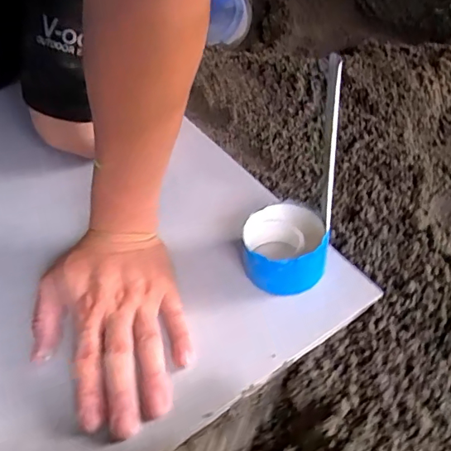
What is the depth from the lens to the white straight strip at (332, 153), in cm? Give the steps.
Edge pixels: (337, 54), (326, 231)
Physical size across the line of sight ≈ 13.6 cm
Size in pixels = √((337 - 326)² + (231 - 54)²) = 177 px
Focal length ≈ 490 px
Distance = focal length × physical size / size in pixels = 490 × 13.6 / 177 = 37.6 cm
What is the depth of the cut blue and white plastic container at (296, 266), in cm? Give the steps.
Edge pixels: (285, 202), (285, 295)
Physical size across the line of sight ≈ 8.3 cm
Size in pixels = 295 - 202 = 93 px
Distance = focal length × physical size / size in pixels = 490 × 8.3 / 93 = 43.7 cm
